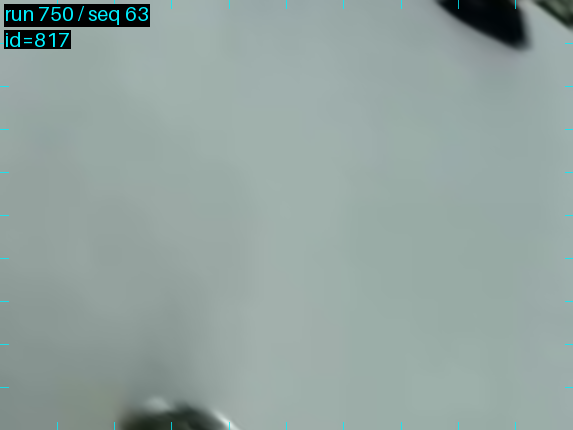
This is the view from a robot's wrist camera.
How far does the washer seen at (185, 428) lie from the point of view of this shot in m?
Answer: 0.12
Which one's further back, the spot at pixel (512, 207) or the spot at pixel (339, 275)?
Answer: spot at pixel (512, 207)
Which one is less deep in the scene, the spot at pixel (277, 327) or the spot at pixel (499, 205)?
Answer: spot at pixel (277, 327)
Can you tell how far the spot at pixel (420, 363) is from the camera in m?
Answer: 0.23
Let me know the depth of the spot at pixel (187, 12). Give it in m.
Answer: 0.25
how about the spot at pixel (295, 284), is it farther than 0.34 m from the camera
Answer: nope
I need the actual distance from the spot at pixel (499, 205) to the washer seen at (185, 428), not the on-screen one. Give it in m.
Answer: 0.25
